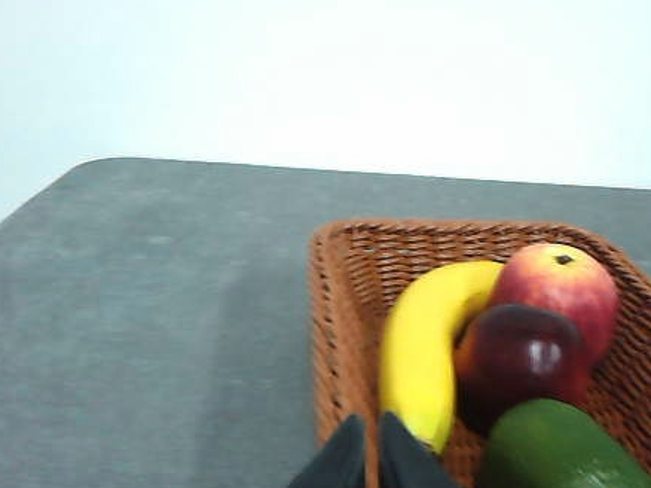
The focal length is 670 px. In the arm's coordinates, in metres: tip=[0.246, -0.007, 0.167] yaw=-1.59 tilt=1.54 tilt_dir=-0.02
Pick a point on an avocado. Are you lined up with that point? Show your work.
Avocado: at (571, 487)
Where the gripper would land, going straight down: below the image
Gap right in the image ≈ 0.074 m
Gap up in the image ≈ 0.091 m
Image right, in the arm's axes = (cos(yaw), sin(yaw)) = (cos(-1.59), sin(-1.59)) = (-0.019, -1.000)
Image up, in the arm's axes = (-sin(yaw), cos(yaw)) = (1.000, -0.019)
Move = gap right * image right + gap up * image up = 0.074 * (-0.019, -1.000) + 0.091 * (1.000, -0.019) = (0.090, -0.076) m
Target = tip + move = (0.246, -0.007) + (0.090, -0.076) = (0.336, -0.083) m
Length of the move = sqrt(0.090^2 + (-0.076)^2) = 0.118 m
Lined up (within 0.02 m)? 0.118 >= 0.02, so no
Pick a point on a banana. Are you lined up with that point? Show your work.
Banana: at (424, 348)
Where the gripper would land, going straight down: below the image
Gap right in the image ≈ 0.029 m
Gap up in the image ≈ 0.188 m
Image right, in the arm's axes = (cos(yaw), sin(yaw)) = (cos(-1.59), sin(-1.59)) = (-0.019, -1.000)
Image up, in the arm's axes = (-sin(yaw), cos(yaw)) = (1.000, -0.019)
Move = gap right * image right + gap up * image up = 0.029 * (-0.019, -1.000) + 0.188 * (1.000, -0.019) = (0.187, -0.033) m
Target = tip + move = (0.246, -0.007) + (0.187, -0.033) = (0.433, -0.040) m
Length of the move = sqrt(0.187^2 + (-0.033)^2) = 0.190 m
Lined up (within 0.02 m)? 0.190 >= 0.02, so no
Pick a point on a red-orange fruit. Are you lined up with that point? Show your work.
Red-orange fruit: at (564, 289)
Where the gripper would land, going straight down: below the image
Gap right in the image ≈ 0.102 m
Gap up in the image ≈ 0.217 m
Image right, in the arm's axes = (cos(yaw), sin(yaw)) = (cos(-1.59), sin(-1.59)) = (-0.019, -1.000)
Image up, in the arm's axes = (-sin(yaw), cos(yaw)) = (1.000, -0.019)
Move = gap right * image right + gap up * image up = 0.102 * (-0.019, -1.000) + 0.217 * (1.000, -0.019) = (0.215, -0.106) m
Target = tip + move = (0.246, -0.007) + (0.215, -0.106) = (0.461, -0.113) m
Length of the move = sqrt(0.215^2 + (-0.106)^2) = 0.240 m
Lined up (within 0.02 m)? 0.240 >= 0.02, so no
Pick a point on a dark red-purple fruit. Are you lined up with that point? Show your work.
Dark red-purple fruit: at (520, 356)
Where the gripper would land, going straight down: below the image
Gap right in the image ≈ 0.072 m
Gap up in the image ≈ 0.169 m
Image right, in the arm's axes = (cos(yaw), sin(yaw)) = (cos(-1.59), sin(-1.59)) = (-0.019, -1.000)
Image up, in the arm's axes = (-sin(yaw), cos(yaw)) = (1.000, -0.019)
Move = gap right * image right + gap up * image up = 0.072 * (-0.019, -1.000) + 0.169 * (1.000, -0.019) = (0.168, -0.075) m
Target = tip + move = (0.246, -0.007) + (0.168, -0.075) = (0.414, -0.082) m
Length of the move = sqrt(0.168^2 + (-0.075)^2) = 0.184 m
Lined up (within 0.02 m)? 0.184 >= 0.02, so no
